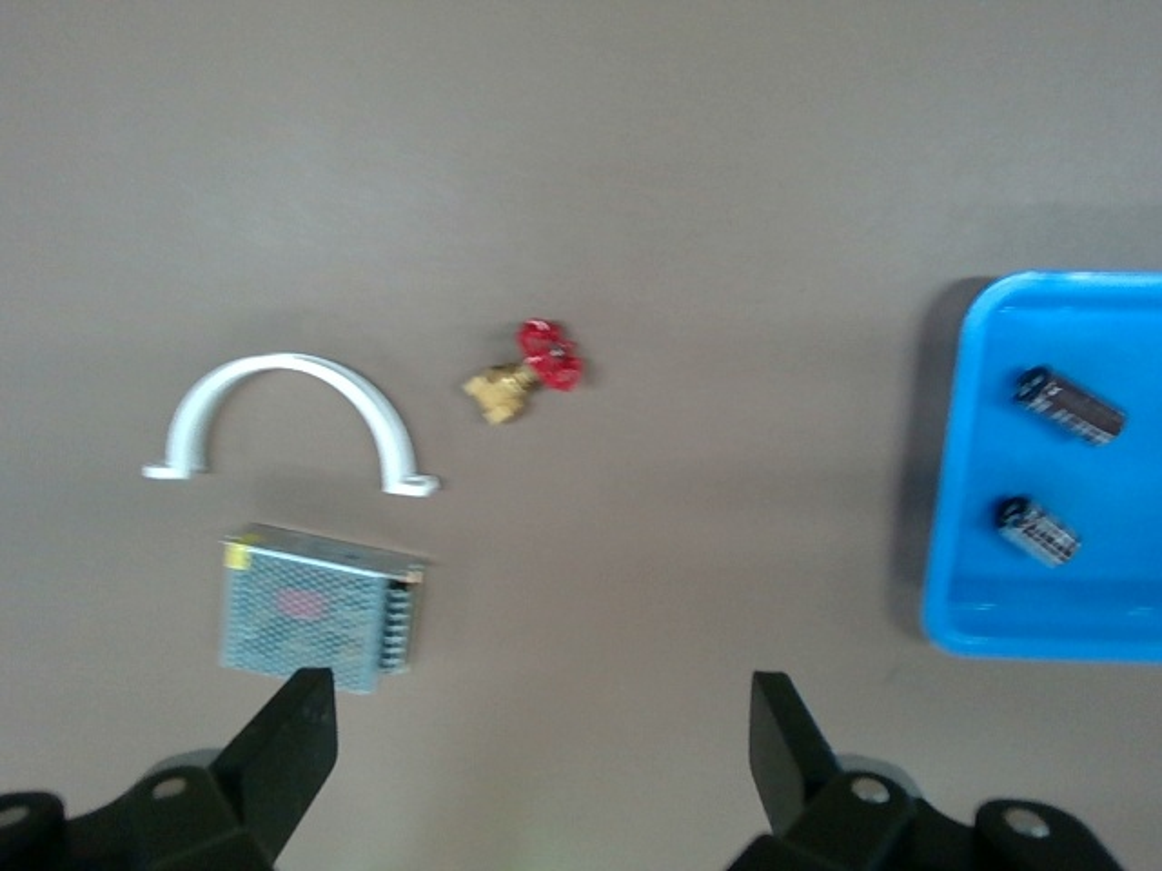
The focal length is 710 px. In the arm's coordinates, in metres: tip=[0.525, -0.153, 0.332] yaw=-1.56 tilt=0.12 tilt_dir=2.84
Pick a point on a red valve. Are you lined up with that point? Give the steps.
Red valve: pixel (551, 354)
Spot straight below the gripper: (589, 435)
Gap right in the picture ≈ -0.021 m
Gap up in the picture ≈ 0.060 m
Picture right, in the arm's axes = (cos(yaw), sin(yaw)) = (cos(-1.56), sin(-1.56)) = (0.011, -1.000)
Picture up, in the arm's axes = (-sin(yaw), cos(yaw)) = (1.000, 0.011)
Move = gap right × picture right + gap up × picture up = -0.021 × (0.011, -1.000) + 0.060 × (1.000, 0.011) = (0.060, 0.022) m
New position = tip + move = (0.525, -0.153) + (0.060, 0.022) = (0.585, -0.131) m
Distance to move = √(0.060² + 0.022²) = 0.064 m
Lined up (within 0.02 m)? 0.064 ≥ 0.02, so no
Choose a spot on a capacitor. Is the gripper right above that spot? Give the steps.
Capacitor: pixel (1046, 391)
Spot straight below the gripper: (589, 435)
Gap right in the picture ≈ 0.295 m
Gap up in the picture ≈ 0.031 m
Picture right, in the arm's axes = (cos(yaw), sin(yaw)) = (cos(-1.56), sin(-1.56)) = (0.011, -1.000)
Picture up, in the arm's axes = (-sin(yaw), cos(yaw)) = (1.000, 0.011)
Move = gap right × picture right + gap up × picture up = 0.295 × (0.011, -1.000) + 0.031 × (1.000, 0.011) = (0.034, -0.295) m
New position = tip + move = (0.525, -0.153) + (0.034, -0.295) = (0.559, -0.448) m
Distance to move = √(0.034² + (-0.295)²) = 0.297 m
Lined up (within 0.02 m)? 0.297 ≥ 0.02, so no
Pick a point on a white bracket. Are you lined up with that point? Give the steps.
White bracket: pixel (195, 412)
Spot straight below the gripper: (589, 435)
Gap right in the picture ≈ -0.271 m
Gap up in the picture ≈ 0.024 m
Picture right, in the arm's axes = (cos(yaw), sin(yaw)) = (cos(-1.56), sin(-1.56)) = (0.011, -1.000)
Picture up, in the arm's axes = (-sin(yaw), cos(yaw)) = (1.000, 0.011)
Move = gap right × picture right + gap up × picture up = -0.271 × (0.011, -1.000) + 0.024 × (1.000, 0.011) = (0.021, 0.271) m
New position = tip + move = (0.525, -0.153) + (0.021, 0.271) = (0.546, 0.118) m
Distance to move = √(0.021² + 0.271²) = 0.272 m
Lined up (within 0.02 m)? 0.272 ≥ 0.02, so no
